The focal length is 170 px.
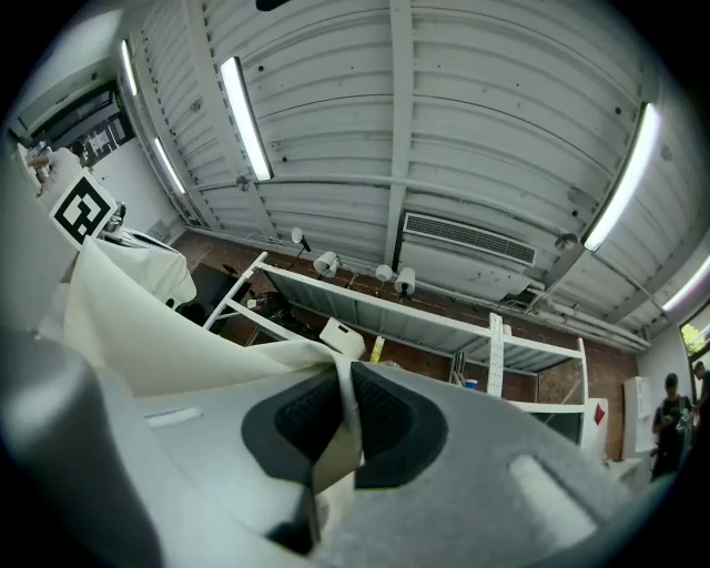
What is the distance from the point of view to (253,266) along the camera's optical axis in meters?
1.354

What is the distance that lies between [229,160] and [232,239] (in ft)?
4.951

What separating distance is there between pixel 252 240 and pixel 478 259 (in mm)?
3029

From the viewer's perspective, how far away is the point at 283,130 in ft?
4.112

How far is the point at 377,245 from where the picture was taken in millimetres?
2047

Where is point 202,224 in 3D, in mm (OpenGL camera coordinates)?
(-3834, 1441, -3330)

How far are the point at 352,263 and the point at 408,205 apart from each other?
88.8 cm

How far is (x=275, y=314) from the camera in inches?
42.31

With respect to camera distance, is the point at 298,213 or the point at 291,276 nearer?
the point at 291,276

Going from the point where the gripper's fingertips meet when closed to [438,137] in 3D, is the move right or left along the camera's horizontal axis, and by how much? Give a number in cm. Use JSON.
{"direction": "right", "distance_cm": 65.0}

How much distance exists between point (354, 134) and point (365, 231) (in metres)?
1.037

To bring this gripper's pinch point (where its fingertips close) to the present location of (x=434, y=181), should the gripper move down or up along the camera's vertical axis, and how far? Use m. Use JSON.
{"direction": "up", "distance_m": 0.893}

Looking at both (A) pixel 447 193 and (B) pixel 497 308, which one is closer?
(A) pixel 447 193

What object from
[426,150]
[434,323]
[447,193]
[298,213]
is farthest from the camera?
[298,213]

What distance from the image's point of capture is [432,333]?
1.150 metres

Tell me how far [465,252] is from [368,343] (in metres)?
1.225

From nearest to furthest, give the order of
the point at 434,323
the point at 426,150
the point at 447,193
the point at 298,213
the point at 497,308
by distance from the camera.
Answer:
the point at 434,323
the point at 426,150
the point at 447,193
the point at 497,308
the point at 298,213

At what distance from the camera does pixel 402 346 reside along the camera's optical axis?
1.462 meters

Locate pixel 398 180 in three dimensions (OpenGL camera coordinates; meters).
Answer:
(0.355, 0.759, -1.129)

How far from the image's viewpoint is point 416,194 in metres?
1.383

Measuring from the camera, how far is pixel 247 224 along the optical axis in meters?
2.770

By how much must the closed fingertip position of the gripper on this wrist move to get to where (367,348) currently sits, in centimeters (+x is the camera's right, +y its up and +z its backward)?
(15.3, -57.6, -136.6)

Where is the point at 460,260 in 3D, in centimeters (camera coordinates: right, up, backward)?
(97.8, 18.5, -134.0)

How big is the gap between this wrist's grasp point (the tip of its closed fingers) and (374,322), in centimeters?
131.6

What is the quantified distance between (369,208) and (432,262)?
0.847 meters

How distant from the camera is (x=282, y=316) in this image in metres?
0.995
